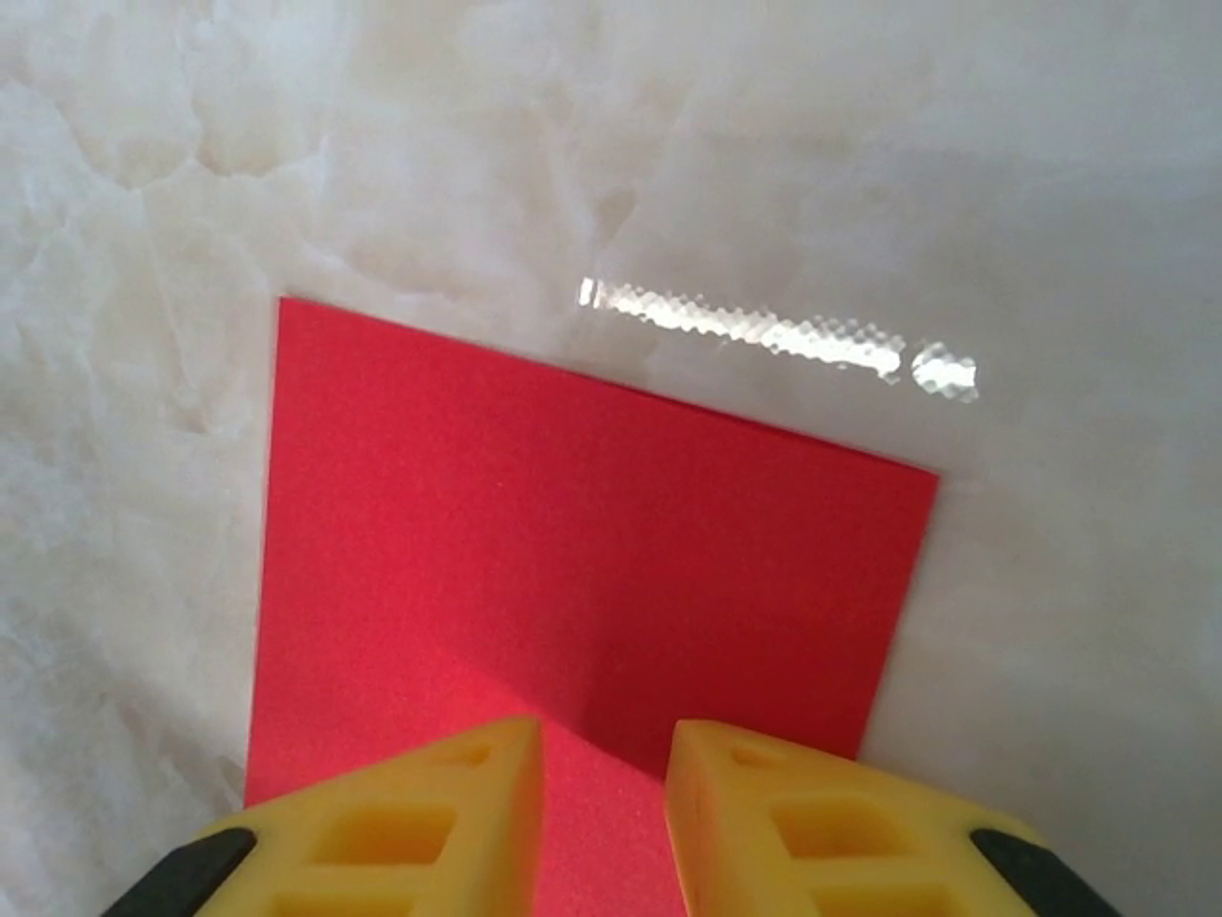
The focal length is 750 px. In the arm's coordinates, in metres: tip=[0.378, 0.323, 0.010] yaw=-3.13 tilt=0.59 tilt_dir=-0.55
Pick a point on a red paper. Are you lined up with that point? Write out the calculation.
Red paper: pixel (506, 535)
Spot straight below the gripper: (625, 742)
Offset right in the picture ≈ -0.018 m
Offset up in the picture ≈ 0.025 m
Picture right, in the arm's axes = (cos(yaw), sin(yaw)) = (cos(-3.13), sin(-3.13)) = (-1.000, -0.012)
Picture up, in the arm's axes = (-sin(yaw), cos(yaw)) = (0.012, -1.000)
Move = offset right · picture right + offset up · picture up = -0.018 · (-1.000, -0.012) + 0.025 · (0.012, -1.000) = (0.018, -0.025) m
Target = tip + move = (0.378, 0.323) + (0.018, -0.025) = (0.396, 0.298) m
Length of the move = √(0.018² + (-0.025)²) = 0.031 m
Lined up (within 0.02 m)? 0.031 ≥ 0.02, so no
